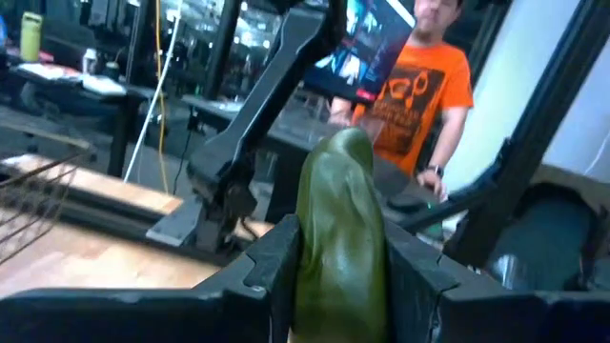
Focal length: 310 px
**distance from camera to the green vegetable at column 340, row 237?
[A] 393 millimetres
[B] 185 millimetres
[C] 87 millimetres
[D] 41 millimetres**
[C]

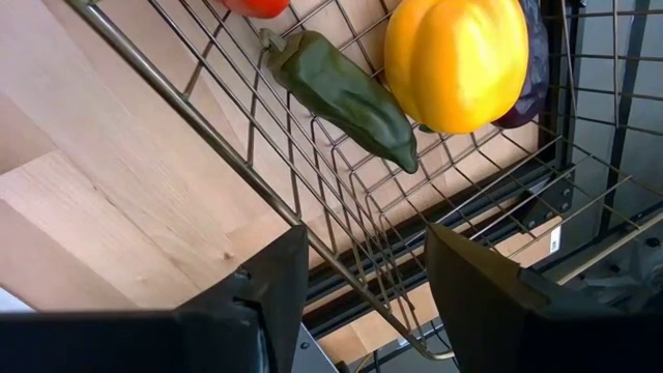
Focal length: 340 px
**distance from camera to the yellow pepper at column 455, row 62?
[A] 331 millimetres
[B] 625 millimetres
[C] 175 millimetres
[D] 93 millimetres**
[C]

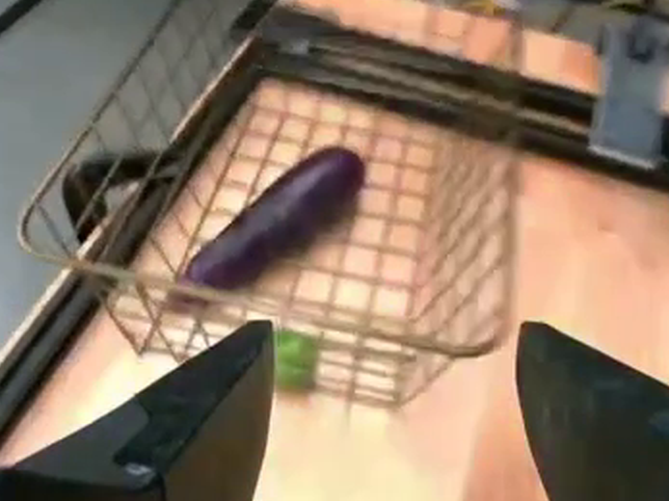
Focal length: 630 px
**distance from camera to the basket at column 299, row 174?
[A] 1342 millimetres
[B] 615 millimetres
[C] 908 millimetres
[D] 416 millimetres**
[D]

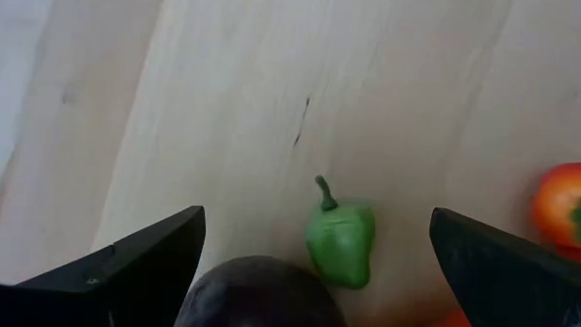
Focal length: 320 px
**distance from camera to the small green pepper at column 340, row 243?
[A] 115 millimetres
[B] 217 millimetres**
[A]

